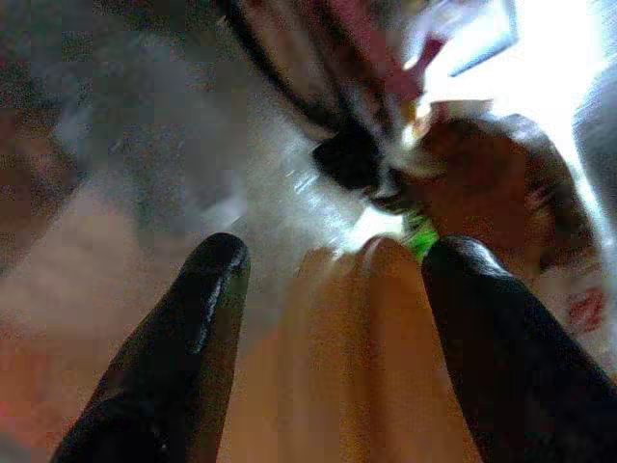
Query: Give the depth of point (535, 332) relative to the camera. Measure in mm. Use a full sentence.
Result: From the lens, point (535, 332) is about 63 millimetres away.
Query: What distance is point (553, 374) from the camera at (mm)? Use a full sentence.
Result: In this image, the depth of point (553, 374) is roughly 58 millimetres.
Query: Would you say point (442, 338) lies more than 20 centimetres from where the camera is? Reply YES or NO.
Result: NO
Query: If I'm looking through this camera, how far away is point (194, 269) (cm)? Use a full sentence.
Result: Point (194, 269) is at a depth of 8.1 centimetres.
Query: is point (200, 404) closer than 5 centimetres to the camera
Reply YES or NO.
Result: NO
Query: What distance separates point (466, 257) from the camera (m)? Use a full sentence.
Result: In this image, the depth of point (466, 257) is roughly 0.086 metres.
